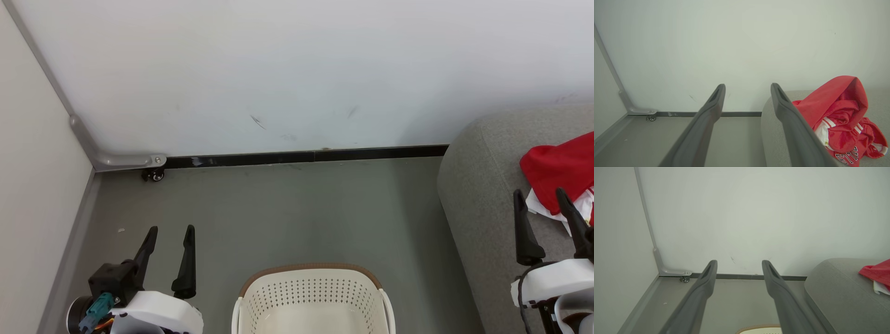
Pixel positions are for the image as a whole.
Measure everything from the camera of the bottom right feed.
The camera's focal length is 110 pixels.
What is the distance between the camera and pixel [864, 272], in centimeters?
45.4
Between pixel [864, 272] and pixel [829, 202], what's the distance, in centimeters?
45.1
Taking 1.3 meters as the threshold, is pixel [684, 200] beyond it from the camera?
no
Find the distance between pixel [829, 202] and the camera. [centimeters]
66.3
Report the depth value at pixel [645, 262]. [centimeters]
63.1
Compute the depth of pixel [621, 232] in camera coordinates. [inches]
18.6
